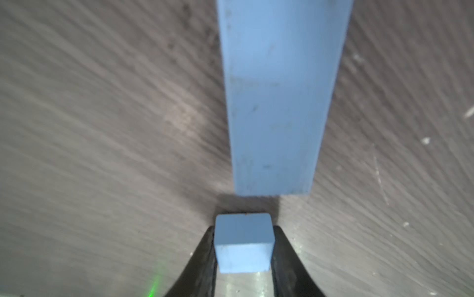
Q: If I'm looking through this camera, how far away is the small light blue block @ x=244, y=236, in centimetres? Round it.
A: About 8 cm from the camera.
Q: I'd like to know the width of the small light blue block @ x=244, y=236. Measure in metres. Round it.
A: The small light blue block @ x=244, y=236: about 0.03 m.
